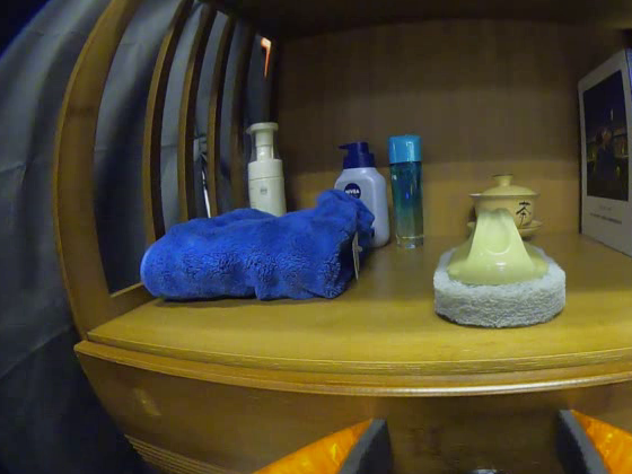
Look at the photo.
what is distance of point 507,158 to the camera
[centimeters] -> 43.3
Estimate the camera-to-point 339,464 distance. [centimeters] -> 10.5
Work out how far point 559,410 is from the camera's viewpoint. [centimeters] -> 11.0
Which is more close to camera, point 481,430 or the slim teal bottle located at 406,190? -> point 481,430
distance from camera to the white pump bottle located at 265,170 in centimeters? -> 45.6
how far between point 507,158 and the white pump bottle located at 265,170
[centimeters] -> 31.3
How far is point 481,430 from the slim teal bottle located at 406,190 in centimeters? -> 33.4
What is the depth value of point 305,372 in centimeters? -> 16.1
